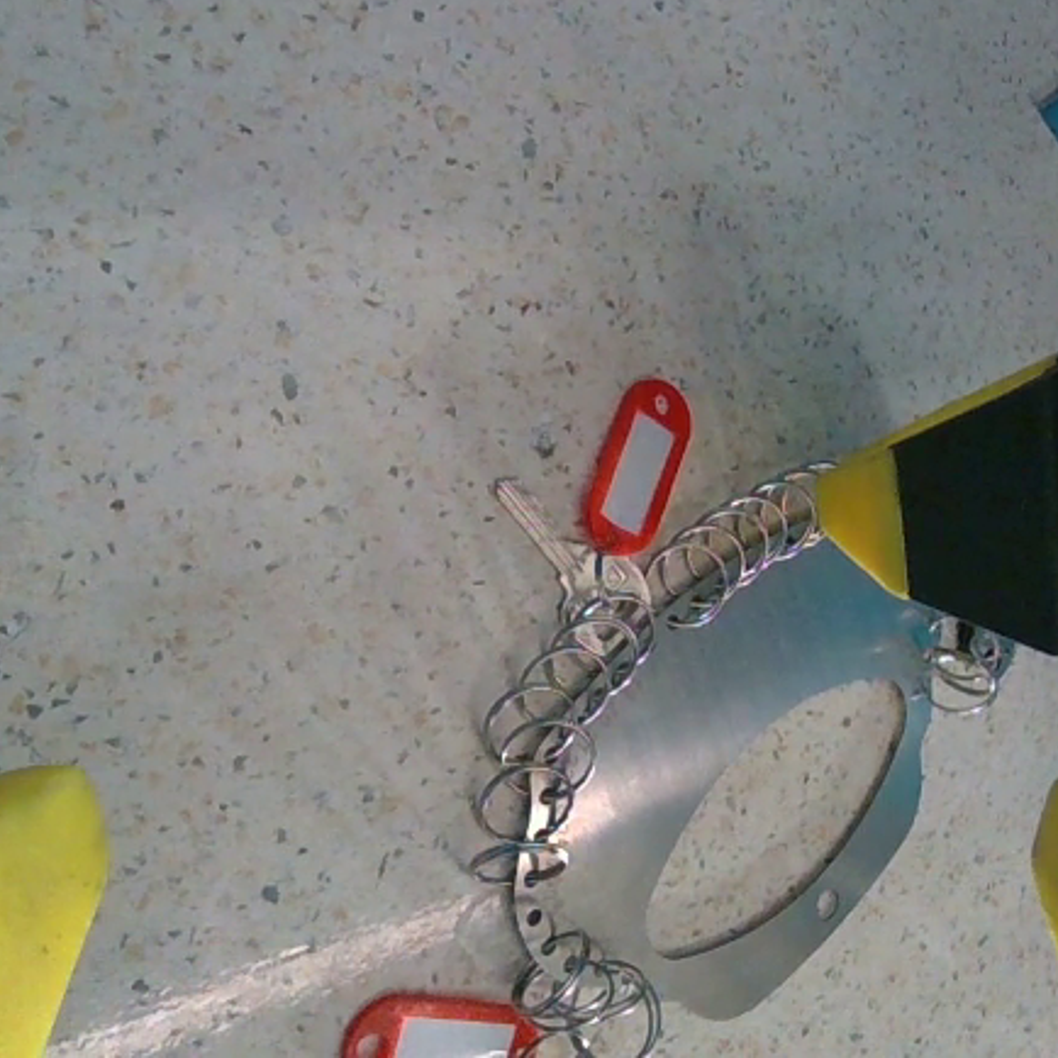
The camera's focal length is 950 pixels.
> Based on this photo, what's the distance between the red-tagged key near (403, 1022) and the red tag near (647, 437)?
~0.149 meters
> What's the physical length of the red tag near (647, 437)?
~0.047 meters
> Say the depth of the red tag near (647, 437).
~0.249 meters
> Compute the depth of the red-tagged key near (403, 1022) in camera coordinates.
~0.209 meters
